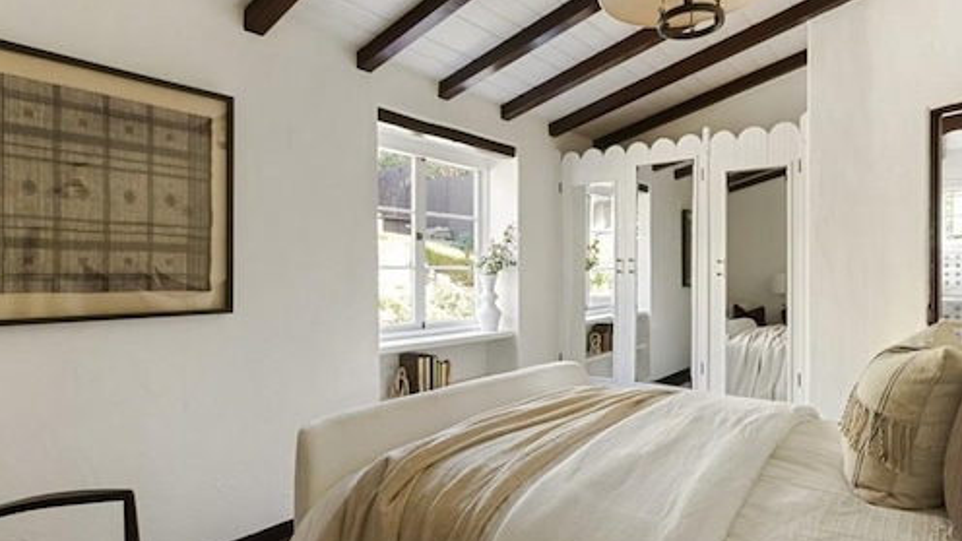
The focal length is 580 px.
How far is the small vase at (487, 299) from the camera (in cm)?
399.2
